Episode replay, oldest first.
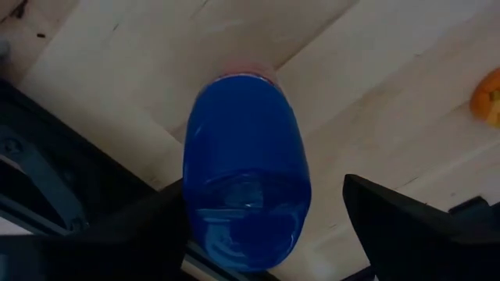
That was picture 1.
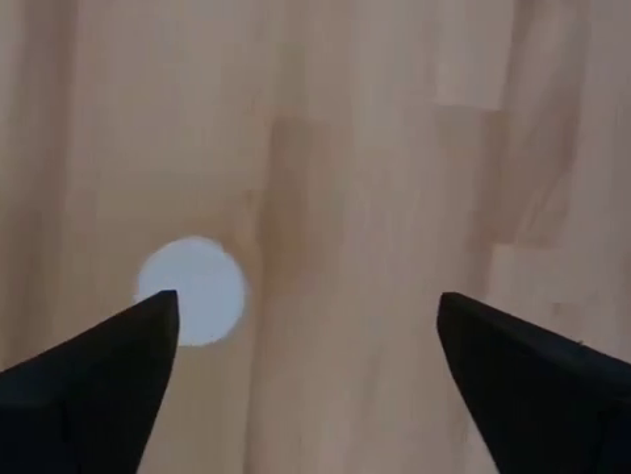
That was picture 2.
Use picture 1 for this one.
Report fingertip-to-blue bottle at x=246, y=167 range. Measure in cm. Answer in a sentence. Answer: The gap is 4.5 centimetres.
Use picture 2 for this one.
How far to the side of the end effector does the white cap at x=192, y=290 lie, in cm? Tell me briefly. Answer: Best guess: 4.5 centimetres left.
